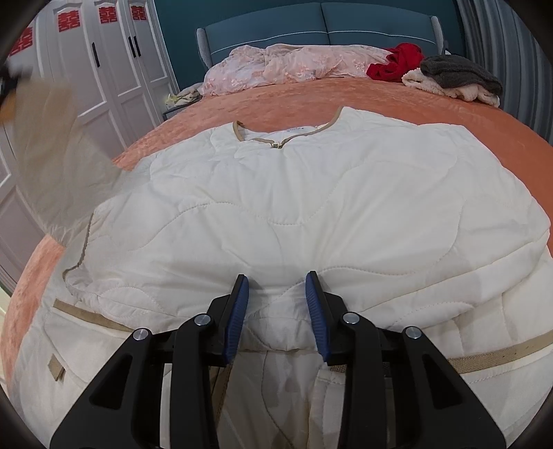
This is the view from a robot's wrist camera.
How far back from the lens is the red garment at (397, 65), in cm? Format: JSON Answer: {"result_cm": 72.3}
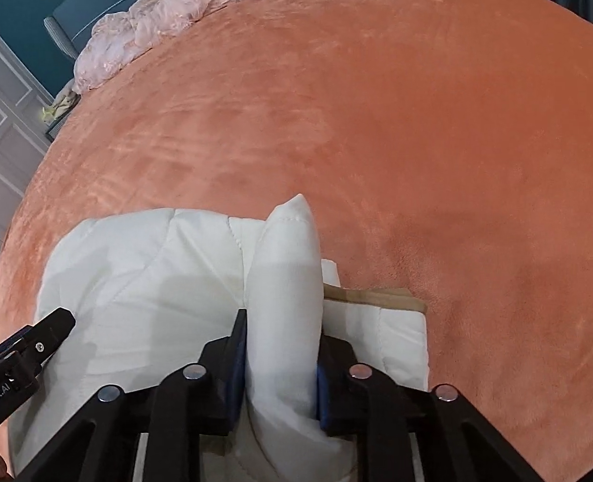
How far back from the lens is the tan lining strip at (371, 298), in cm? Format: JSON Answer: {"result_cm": 11.6}
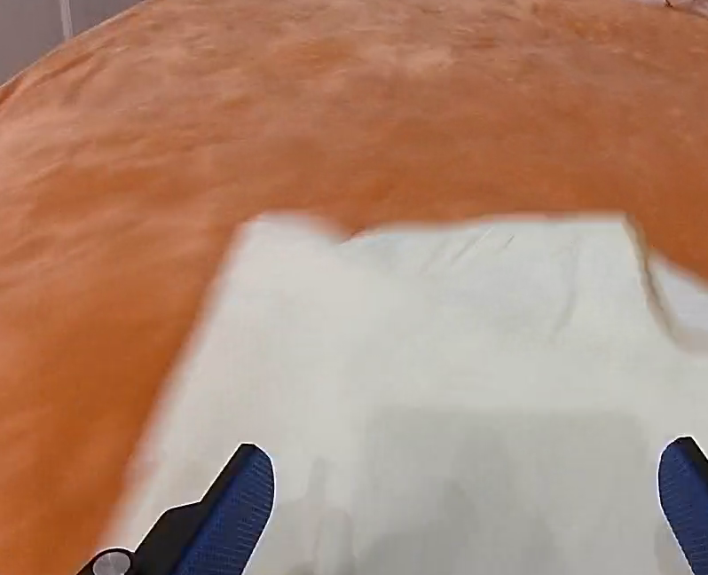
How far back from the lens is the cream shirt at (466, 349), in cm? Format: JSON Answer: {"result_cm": 20.4}
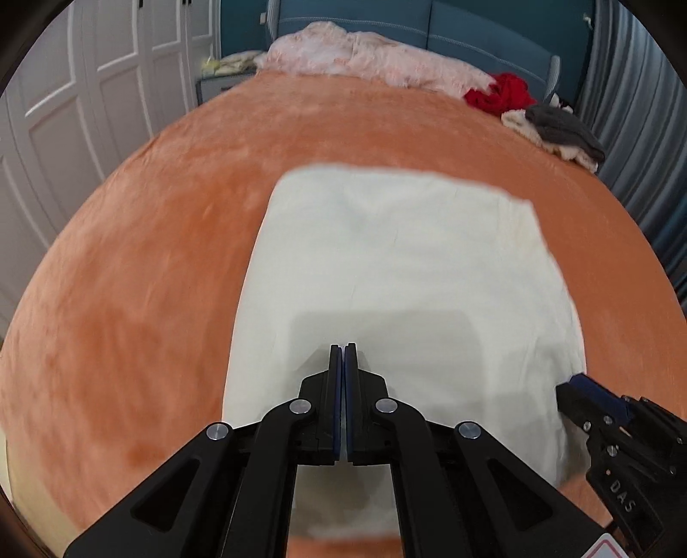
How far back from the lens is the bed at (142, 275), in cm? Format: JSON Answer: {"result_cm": 21.9}
